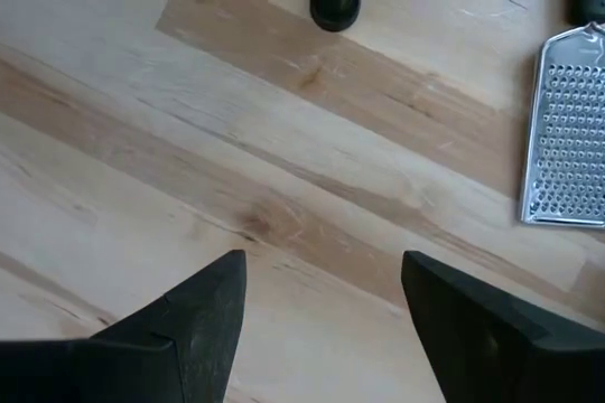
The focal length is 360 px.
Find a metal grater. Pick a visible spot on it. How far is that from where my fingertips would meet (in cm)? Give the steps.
Where the fingertips would meet: pixel (328, 265), depth ≈ 10.9 cm
Metal grater: pixel (576, 129), depth ≈ 21.1 cm
Ahead = object depth - fingertip depth = 21.1 - 10.9 = 10.2 cm
Right of the fingertips ≈ 15.6 cm
Down from the fingertips ≈ -6.2 cm
Straight-line distance = √(ahead² + right² + down²) = √(10.2² + 15.6² + (-6.2)²) = 19.6 cm
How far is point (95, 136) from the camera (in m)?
0.223
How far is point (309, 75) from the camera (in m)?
0.219
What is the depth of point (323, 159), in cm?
21.9
